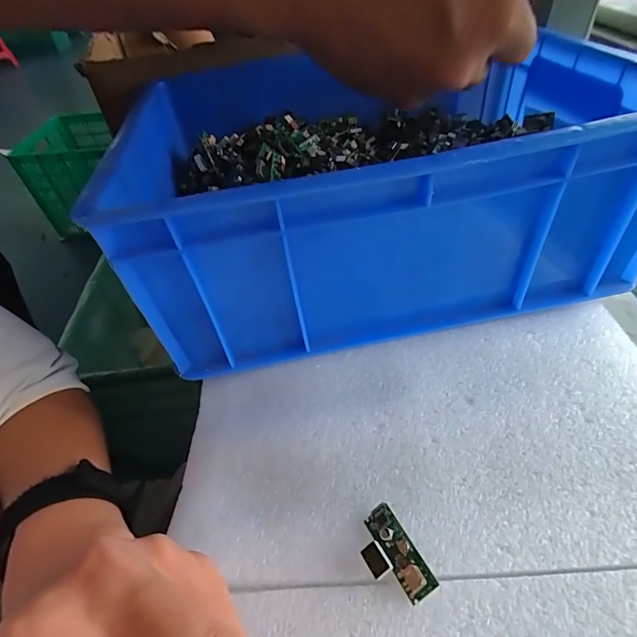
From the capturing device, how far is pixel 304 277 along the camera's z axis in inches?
8.98

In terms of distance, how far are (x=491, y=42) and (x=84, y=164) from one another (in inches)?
76.11

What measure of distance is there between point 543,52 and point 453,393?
0.28m

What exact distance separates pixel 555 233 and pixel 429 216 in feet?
0.34

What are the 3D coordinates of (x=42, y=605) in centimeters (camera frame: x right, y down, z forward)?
(-7.6, 7.9, 10.8)

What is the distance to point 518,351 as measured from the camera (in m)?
0.25

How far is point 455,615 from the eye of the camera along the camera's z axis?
0.16 meters

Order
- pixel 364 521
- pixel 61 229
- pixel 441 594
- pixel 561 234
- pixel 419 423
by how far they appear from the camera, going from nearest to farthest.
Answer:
pixel 441 594, pixel 364 521, pixel 419 423, pixel 561 234, pixel 61 229

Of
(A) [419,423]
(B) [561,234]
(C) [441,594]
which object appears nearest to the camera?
(C) [441,594]

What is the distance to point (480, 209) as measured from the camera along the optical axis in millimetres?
204

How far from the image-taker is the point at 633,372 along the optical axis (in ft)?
0.75

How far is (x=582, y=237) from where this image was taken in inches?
9.79

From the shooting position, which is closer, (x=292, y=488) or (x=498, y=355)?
(x=292, y=488)

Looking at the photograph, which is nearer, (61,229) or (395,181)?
(395,181)

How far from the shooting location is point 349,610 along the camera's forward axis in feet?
0.54

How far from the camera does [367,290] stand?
0.25 meters

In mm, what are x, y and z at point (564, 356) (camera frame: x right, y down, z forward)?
(151, 23, 241)

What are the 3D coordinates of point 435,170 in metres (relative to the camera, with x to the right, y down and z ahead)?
(0.052, -0.065, 0.173)

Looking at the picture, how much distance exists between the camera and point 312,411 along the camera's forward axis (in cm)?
23.5

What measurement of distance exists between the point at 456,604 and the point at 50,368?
0.30 metres

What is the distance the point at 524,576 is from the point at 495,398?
0.09m

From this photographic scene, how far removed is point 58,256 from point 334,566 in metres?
2.23

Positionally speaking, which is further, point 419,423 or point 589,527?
point 419,423
